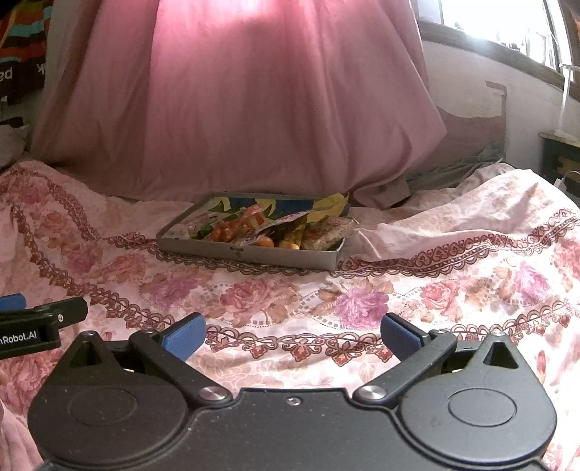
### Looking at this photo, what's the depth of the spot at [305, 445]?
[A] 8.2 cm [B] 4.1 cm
[B] 4.1 cm

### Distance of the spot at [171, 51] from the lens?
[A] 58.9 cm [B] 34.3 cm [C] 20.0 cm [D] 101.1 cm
[A] 58.9 cm

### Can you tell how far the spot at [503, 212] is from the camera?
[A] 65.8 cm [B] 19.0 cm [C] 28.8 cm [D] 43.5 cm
[D] 43.5 cm

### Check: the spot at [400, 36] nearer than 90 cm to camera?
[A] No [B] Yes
[B] Yes

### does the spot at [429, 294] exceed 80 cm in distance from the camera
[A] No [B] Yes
[A] No

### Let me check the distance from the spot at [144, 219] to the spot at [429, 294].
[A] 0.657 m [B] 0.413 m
[A] 0.657 m

